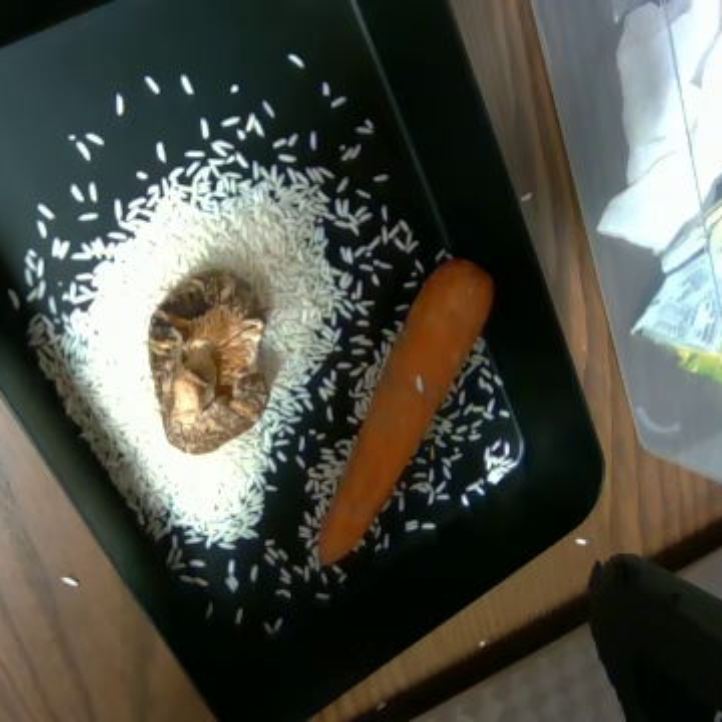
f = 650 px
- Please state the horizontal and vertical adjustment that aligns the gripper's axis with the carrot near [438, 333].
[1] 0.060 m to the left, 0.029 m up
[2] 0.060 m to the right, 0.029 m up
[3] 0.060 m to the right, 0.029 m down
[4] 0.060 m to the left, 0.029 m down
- [3] 0.060 m to the right, 0.029 m down
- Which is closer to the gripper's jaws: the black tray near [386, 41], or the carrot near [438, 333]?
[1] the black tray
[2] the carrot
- [2] the carrot
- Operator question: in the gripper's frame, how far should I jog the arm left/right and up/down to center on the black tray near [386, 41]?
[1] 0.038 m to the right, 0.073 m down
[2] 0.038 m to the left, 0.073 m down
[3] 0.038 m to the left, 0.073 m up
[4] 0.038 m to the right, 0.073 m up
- [4] 0.038 m to the right, 0.073 m up
